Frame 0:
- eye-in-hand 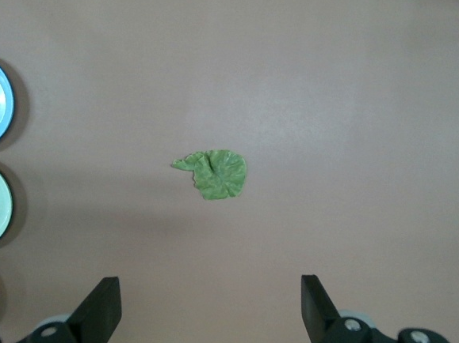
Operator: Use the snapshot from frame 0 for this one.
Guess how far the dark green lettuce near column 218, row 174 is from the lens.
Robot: 623 mm
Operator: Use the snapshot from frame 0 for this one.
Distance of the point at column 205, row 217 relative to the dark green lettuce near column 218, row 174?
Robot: 94 mm
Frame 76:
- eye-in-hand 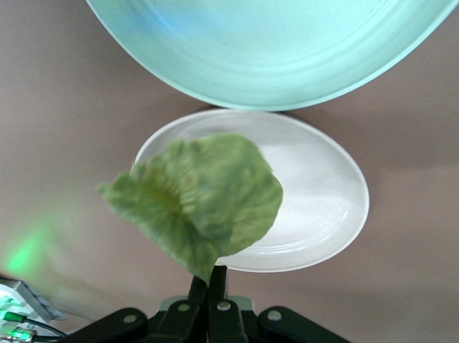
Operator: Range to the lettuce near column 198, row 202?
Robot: 142 mm
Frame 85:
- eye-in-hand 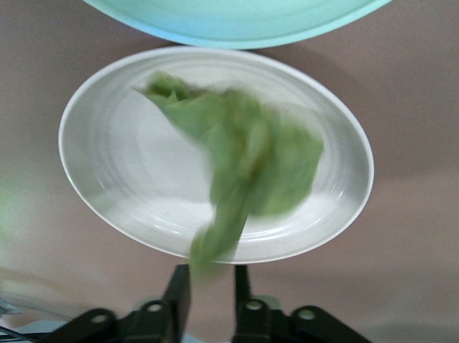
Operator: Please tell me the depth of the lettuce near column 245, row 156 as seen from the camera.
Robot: 176 mm
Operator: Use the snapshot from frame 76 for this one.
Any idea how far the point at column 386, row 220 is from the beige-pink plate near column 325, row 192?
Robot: 73 mm
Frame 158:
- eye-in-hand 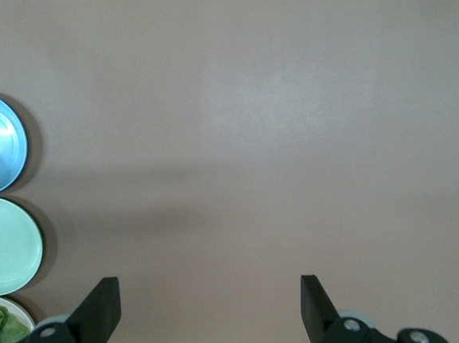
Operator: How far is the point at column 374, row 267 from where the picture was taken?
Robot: 632 mm
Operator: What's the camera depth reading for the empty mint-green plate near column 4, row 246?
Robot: 604 mm
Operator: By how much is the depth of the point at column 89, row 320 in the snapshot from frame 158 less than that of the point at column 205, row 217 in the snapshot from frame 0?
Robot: 515 mm
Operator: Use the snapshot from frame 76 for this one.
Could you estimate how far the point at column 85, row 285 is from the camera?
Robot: 501 mm
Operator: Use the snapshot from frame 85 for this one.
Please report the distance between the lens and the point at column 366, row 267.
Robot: 313 mm
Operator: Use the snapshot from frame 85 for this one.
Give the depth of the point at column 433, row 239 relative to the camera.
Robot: 265 mm
